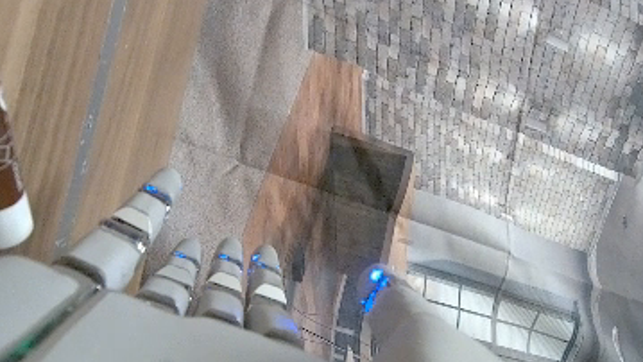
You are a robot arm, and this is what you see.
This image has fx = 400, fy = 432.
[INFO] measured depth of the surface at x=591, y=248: 64.7 centimeters
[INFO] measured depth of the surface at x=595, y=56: 70.0 centimeters
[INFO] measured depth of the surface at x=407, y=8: 61.7 centimeters
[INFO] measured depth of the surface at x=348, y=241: 54.1 centimeters
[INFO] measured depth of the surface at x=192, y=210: 48.5 centimeters
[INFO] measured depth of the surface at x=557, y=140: 65.7 centimeters
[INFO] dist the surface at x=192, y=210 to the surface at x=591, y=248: 60.8 centimeters
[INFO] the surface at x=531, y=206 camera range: 62.7 centimeters
